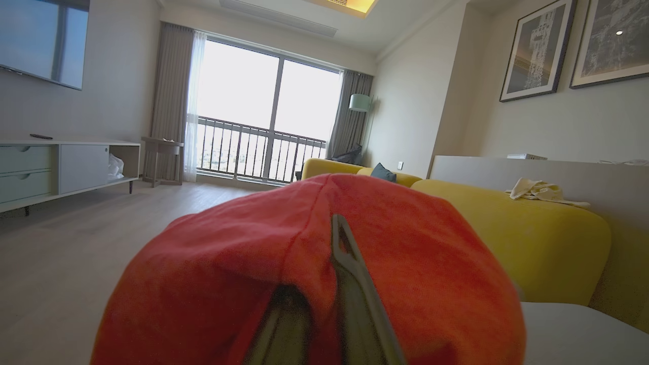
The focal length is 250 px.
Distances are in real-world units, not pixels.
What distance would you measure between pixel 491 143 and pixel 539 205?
1076 mm

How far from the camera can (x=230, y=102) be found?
11.674 ft

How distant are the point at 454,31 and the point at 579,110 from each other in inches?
48.09

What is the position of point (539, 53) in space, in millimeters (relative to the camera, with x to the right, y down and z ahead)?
(1431, -860, 1628)

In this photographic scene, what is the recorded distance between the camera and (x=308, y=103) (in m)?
3.774

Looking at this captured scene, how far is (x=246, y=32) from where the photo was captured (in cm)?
329.6

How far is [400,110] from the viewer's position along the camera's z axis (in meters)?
2.798

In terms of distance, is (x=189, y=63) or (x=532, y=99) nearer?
(x=532, y=99)

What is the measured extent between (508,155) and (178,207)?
8.725 feet

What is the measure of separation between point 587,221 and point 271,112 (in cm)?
349.2

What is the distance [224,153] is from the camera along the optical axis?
141.48 inches

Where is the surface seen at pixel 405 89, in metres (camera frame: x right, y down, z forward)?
(0.893, -1.019, 2.766)

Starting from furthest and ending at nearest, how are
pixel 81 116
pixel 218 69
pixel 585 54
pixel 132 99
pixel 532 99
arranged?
pixel 218 69
pixel 132 99
pixel 81 116
pixel 532 99
pixel 585 54

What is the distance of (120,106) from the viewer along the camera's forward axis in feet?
8.133

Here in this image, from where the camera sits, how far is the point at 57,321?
0.800 metres

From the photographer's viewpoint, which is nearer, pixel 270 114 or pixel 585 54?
pixel 585 54

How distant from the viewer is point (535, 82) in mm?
1624
